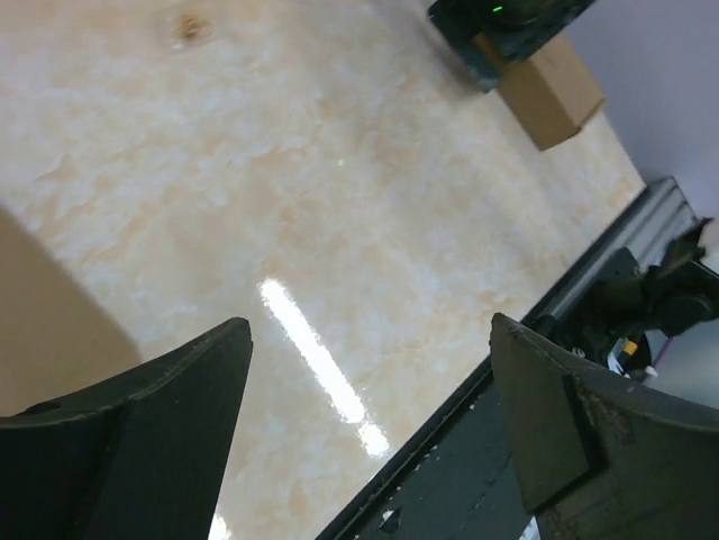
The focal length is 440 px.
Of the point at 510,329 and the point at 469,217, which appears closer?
the point at 510,329

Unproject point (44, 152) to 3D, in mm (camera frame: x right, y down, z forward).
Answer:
(-210, -77, 284)

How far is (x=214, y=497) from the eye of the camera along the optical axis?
0.379 feet

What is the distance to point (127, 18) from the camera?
0.331 m

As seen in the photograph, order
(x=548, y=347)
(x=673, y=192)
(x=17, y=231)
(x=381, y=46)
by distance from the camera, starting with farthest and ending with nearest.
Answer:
(x=673, y=192)
(x=381, y=46)
(x=17, y=231)
(x=548, y=347)

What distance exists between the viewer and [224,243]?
0.326m

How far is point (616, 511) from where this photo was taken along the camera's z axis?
0.238 feet

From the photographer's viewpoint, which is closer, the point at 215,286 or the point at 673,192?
the point at 215,286

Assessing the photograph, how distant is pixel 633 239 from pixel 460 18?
37.1cm

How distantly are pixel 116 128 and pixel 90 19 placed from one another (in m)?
0.087

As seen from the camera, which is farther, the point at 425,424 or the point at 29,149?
the point at 425,424

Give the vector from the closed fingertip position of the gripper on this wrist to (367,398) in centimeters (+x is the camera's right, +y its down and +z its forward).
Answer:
(0.1, 8.3, 20.3)

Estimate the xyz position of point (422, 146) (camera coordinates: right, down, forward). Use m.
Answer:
(0.058, -0.125, 0.445)

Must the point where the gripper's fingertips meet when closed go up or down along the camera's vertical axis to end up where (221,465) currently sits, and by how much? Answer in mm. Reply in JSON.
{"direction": "down", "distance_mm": 35}

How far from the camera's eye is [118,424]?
2.84 inches

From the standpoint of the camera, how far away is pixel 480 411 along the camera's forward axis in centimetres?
39.9

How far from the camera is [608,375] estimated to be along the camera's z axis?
0.304 feet

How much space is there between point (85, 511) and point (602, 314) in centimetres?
52.5

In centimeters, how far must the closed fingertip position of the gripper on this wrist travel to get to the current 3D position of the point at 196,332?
19.6

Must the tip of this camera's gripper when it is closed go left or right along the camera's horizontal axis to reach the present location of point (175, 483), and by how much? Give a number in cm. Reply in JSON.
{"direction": "left", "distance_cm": 4.1}

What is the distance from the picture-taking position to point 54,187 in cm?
28.2

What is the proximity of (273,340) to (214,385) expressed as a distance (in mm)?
216

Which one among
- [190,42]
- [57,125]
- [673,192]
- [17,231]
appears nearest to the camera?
[17,231]

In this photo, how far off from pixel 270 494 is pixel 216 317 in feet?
0.420

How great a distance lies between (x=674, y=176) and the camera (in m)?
0.672

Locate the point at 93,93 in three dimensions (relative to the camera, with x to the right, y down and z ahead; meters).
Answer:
(-0.192, -0.125, 0.307)

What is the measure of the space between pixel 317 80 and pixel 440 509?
1.268ft
